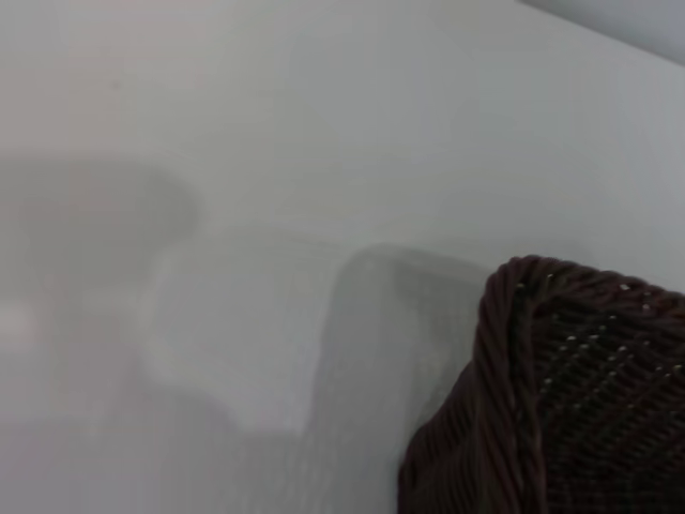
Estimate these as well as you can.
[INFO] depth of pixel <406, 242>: 31.4 cm
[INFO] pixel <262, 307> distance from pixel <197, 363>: 3.6 cm
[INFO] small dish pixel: can't see any small dish
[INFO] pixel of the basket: <557, 406>
